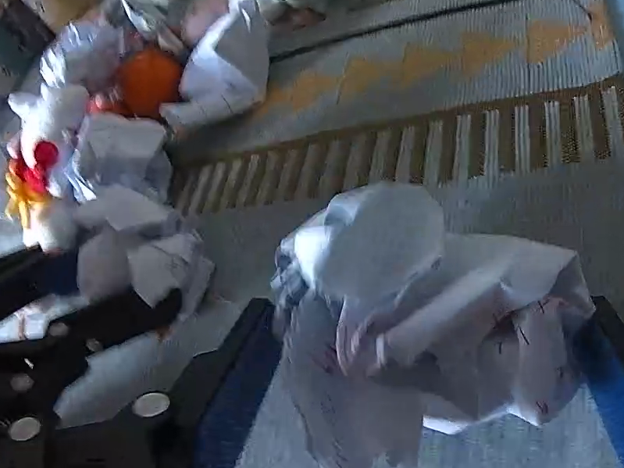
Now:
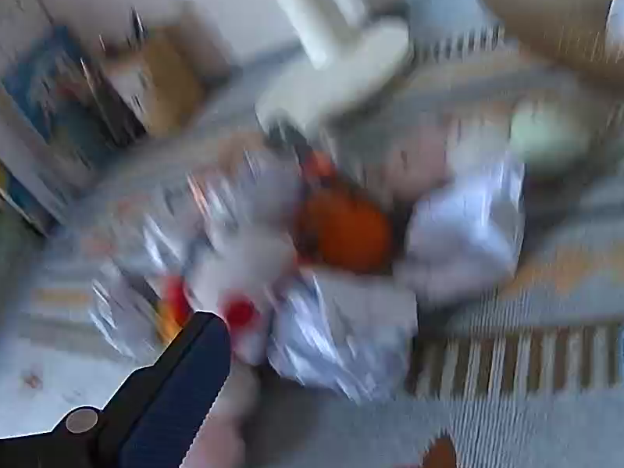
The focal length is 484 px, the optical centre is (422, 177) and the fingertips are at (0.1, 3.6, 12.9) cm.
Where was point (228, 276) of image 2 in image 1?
[40, 129]
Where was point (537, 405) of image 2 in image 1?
[244, 217]
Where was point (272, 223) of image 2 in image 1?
[91, 82]
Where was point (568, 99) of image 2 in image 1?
out of view
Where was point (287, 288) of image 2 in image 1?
[79, 133]
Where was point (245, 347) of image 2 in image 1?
[54, 185]
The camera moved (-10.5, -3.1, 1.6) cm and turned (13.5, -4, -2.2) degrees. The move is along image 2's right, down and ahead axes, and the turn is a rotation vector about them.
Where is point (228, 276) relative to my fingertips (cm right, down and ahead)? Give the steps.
In image 1: (40, 129)
Lens distortion: too large to triangulate
Estimated depth ≈ 19.7 cm
Right of the camera ≈ -8.5 cm
Down from the camera ≈ 4.3 cm
From the fingertips = (right, down, depth) − fingertips = (-8.5, 4.3, 19.7) − (0.1, 3.6, 12.9) = (-8.6, 0.7, 6.8) cm
Between the fingers? no
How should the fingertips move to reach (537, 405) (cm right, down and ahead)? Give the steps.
In image 1: (244, 217)
Lens distortion: too large to triangulate
Estimated depth ≈ 17.2 cm
Right of the camera ≈ 4.6 cm
Down from the camera ≈ 9.0 cm
From the fingertips = (right, down, depth) − fingertips = (4.6, 9.0, 17.2) − (0.1, 3.6, 12.9) = (4.5, 5.4, 4.3) cm
Between the fingers? no
